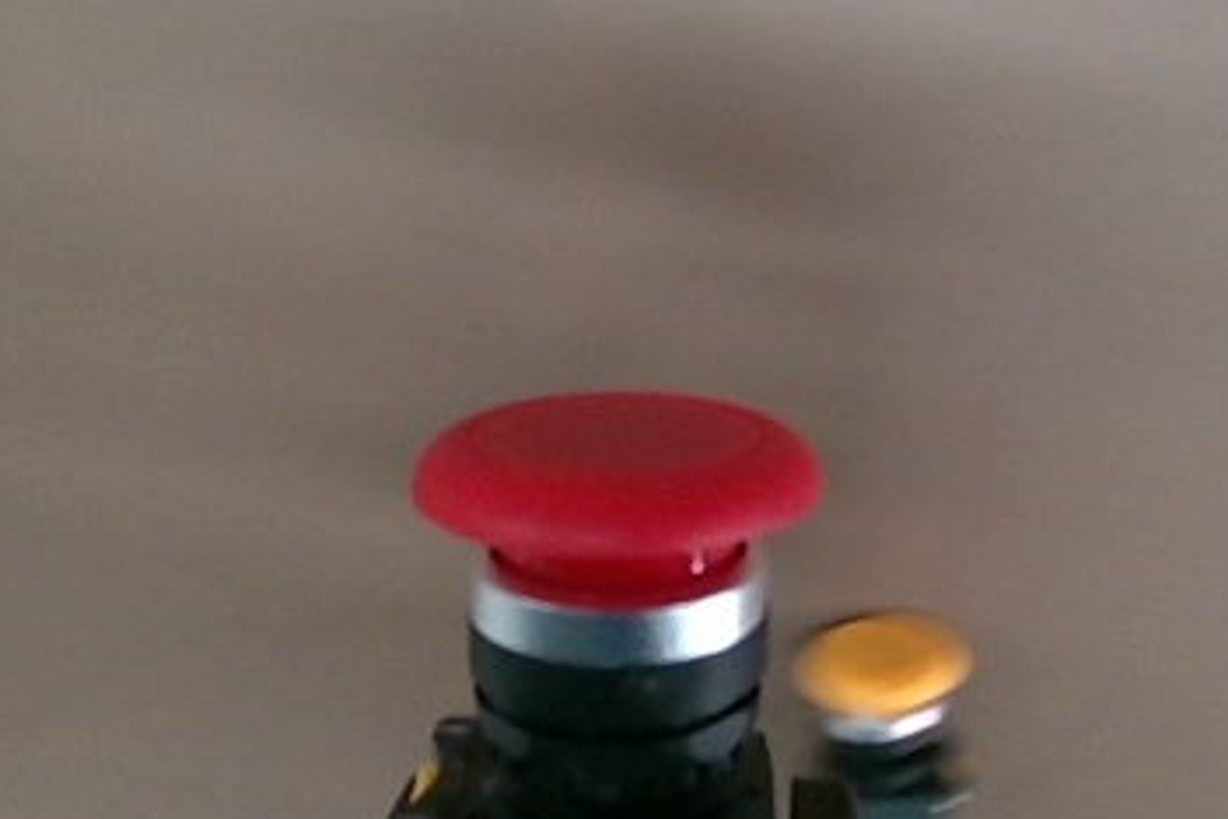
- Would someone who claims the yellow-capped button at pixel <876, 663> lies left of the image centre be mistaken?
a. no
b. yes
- b
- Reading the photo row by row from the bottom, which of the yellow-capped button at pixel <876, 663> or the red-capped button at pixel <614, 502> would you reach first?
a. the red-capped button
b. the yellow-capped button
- b
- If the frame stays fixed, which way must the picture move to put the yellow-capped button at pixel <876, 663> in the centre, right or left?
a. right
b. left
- b
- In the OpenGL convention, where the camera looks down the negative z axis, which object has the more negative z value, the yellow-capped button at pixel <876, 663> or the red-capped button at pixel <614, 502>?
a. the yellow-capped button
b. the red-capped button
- a
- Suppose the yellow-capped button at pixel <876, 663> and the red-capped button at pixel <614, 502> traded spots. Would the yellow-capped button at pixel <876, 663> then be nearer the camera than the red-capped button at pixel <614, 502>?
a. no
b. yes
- b
